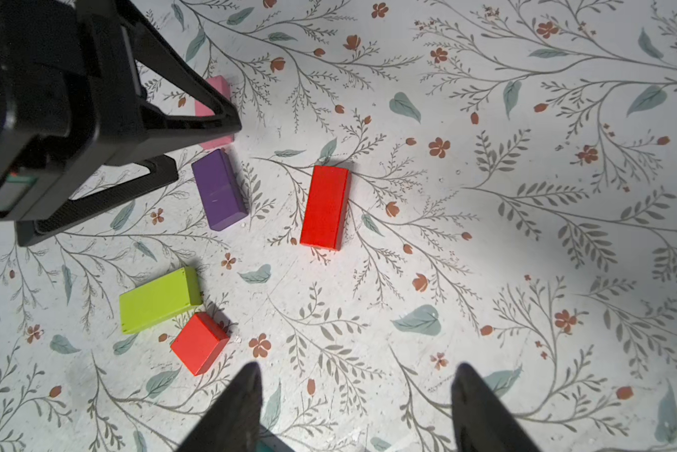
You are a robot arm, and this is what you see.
To grasp the purple block at (215, 181), the jaws have to slide left.
Relative to my fingers, the red block at (326, 206) is on my left.
The fingertips would draw level with the red block at (326, 206) after a forward move of 0.166 metres.
